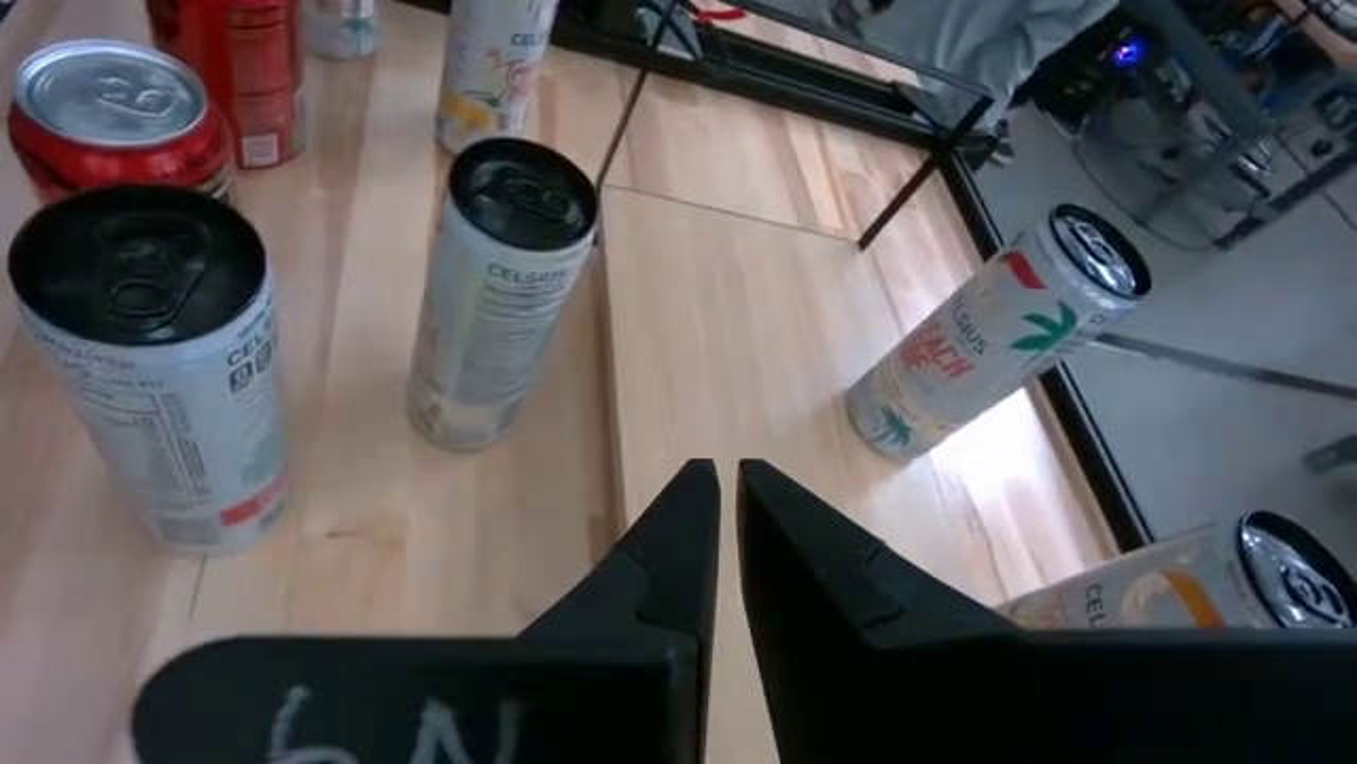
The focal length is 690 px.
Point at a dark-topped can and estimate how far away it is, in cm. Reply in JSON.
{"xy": [1063, 285], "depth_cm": 28.9}
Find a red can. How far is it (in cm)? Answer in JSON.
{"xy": [115, 117], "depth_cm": 23.6}
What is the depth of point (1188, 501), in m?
1.943
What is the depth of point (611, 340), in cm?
37.1
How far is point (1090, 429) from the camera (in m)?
0.537
